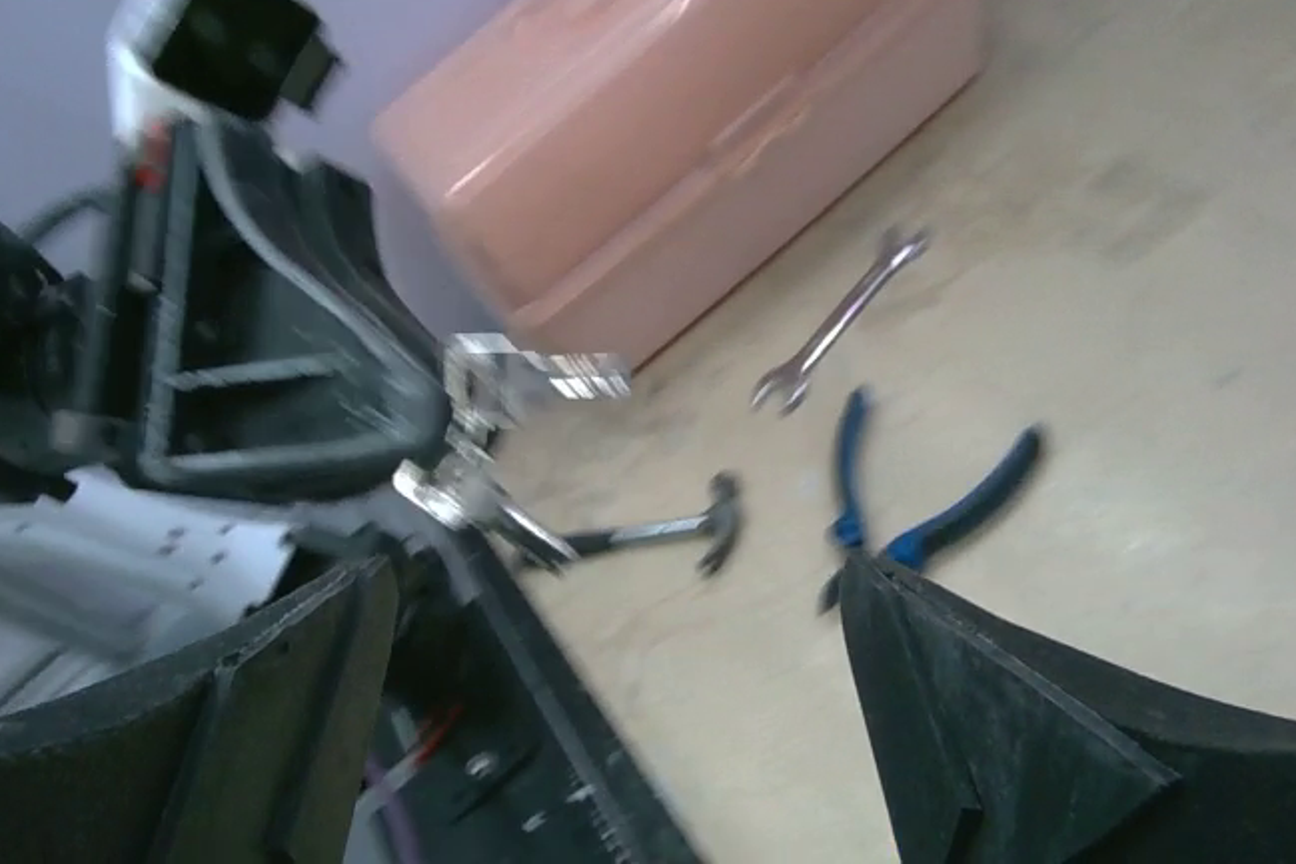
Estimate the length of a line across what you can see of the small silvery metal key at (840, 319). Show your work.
True span ≈ 15.2 cm
Edge pixels: (776, 395), (911, 237)
Span in the image = √((911 − 776)² + (395 − 237)²) = 208 px
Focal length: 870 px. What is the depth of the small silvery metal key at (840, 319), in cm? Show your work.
Depth = focal length × true span ÷ span in the image = 870 × 15.2 ÷ 208 = 63.6 cm
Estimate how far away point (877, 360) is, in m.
0.57
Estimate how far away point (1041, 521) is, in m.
0.46
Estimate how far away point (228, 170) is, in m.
0.23
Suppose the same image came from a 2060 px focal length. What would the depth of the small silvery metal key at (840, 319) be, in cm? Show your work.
Depth = focal length × true span ÷ span in the image = 2060 × 15.2 ÷ 208 = 150.5 cm
